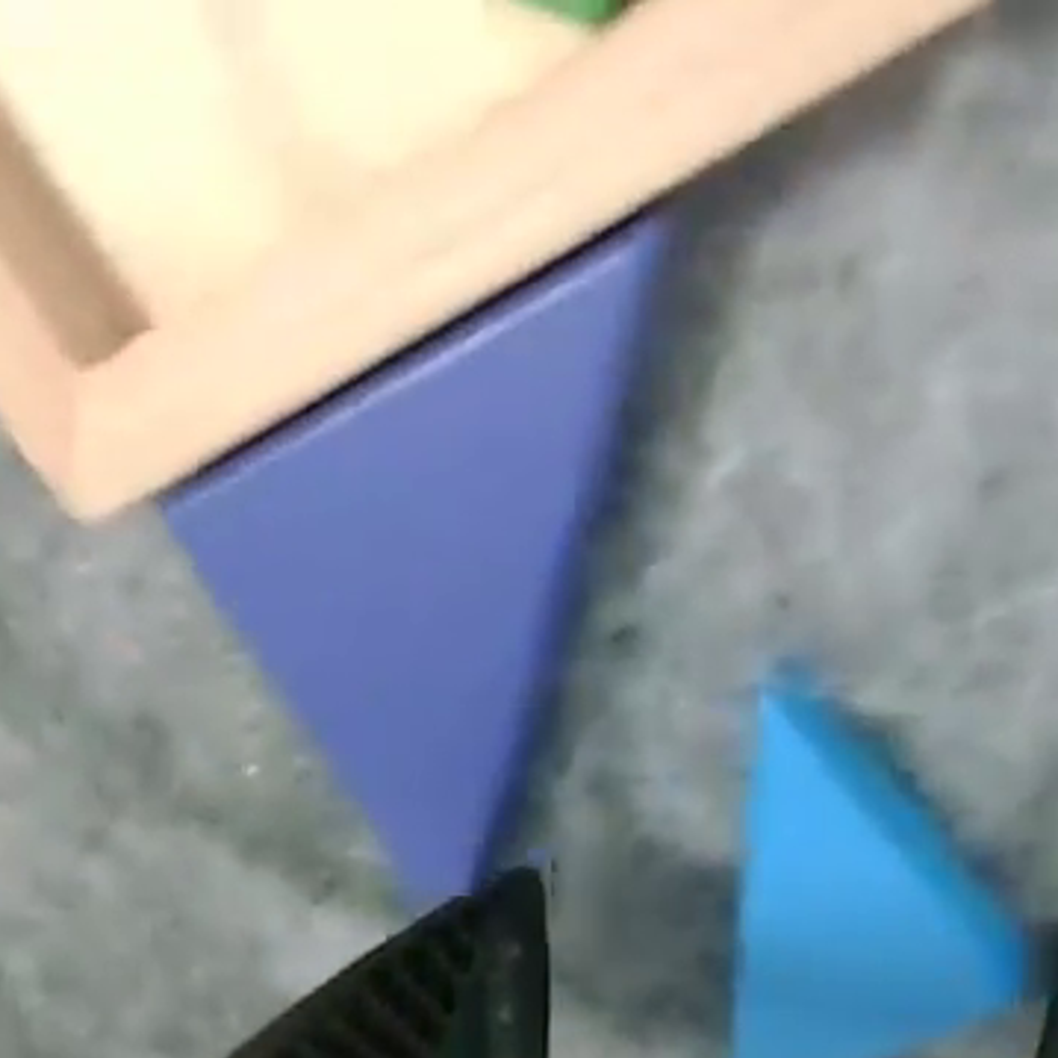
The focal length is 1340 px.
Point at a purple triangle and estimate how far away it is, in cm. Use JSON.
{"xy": [440, 564], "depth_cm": 11.0}
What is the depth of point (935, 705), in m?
0.113
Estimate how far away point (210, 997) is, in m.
0.145
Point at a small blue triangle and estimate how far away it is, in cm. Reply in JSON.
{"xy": [856, 900], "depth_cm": 11.5}
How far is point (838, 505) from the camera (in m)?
0.106
